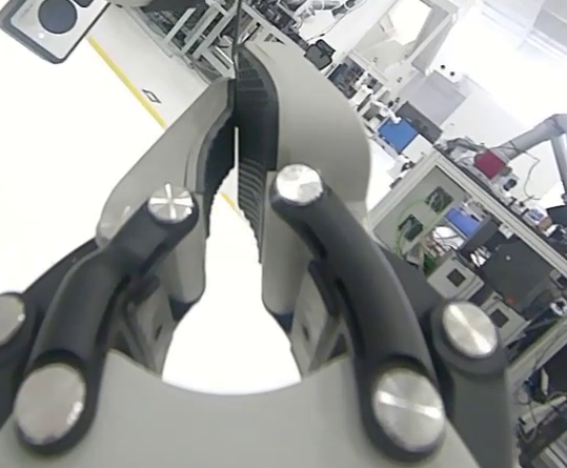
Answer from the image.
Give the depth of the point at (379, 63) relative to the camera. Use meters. 6.672 meters
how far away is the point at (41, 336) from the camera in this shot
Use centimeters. 7.1 centimeters
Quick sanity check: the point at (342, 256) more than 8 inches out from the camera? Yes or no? No
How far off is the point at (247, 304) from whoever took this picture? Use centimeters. 57.8 centimeters
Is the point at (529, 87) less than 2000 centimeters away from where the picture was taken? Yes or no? Yes
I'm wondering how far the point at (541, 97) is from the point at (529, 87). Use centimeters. 19.8 centimeters
